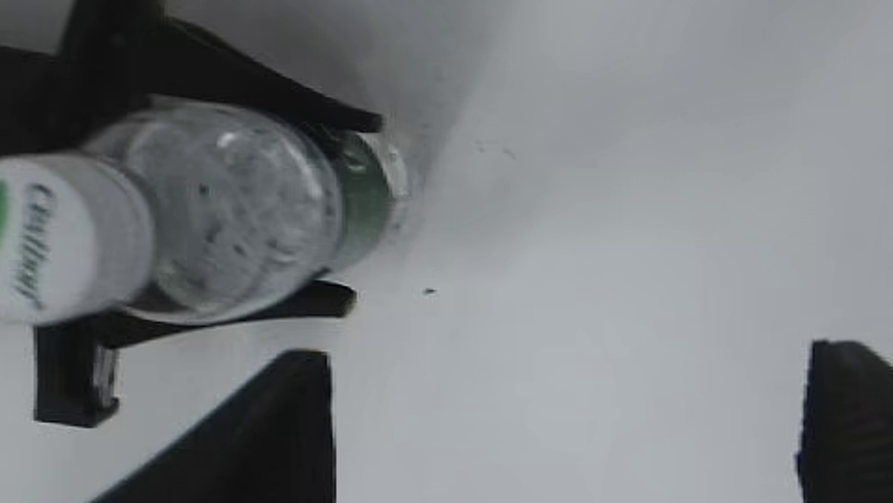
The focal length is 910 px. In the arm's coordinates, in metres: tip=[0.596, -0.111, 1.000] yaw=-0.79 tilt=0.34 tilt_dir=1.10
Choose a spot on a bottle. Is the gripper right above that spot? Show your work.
Bottle: at (240, 212)
Going straight down, the gripper lands at: (625, 233)
Error right in the picture: about -0.088 m
Error up in the picture: about 0.019 m
Picture right, in the arm's axes = (cos(yaw), sin(yaw)) = (cos(-0.79), sin(-0.79)) = (0.704, -0.710)
Picture up, in the arm's axes = (-sin(yaw), cos(yaw)) = (0.710, 0.704)
Move = error right * picture right + error up * picture up = -0.088 * (0.704, -0.710) + 0.019 * (0.710, 0.704) = (-0.048, 0.076) m
New position = tip + move = (0.596, -0.111) + (-0.048, 0.076) = (0.548, -0.035) m
Distance to move = sqrt((-0.048)^2 + 0.076^2) = 0.090 m
Lined up (within 0.02 m)? 0.090 >= 0.02, so no
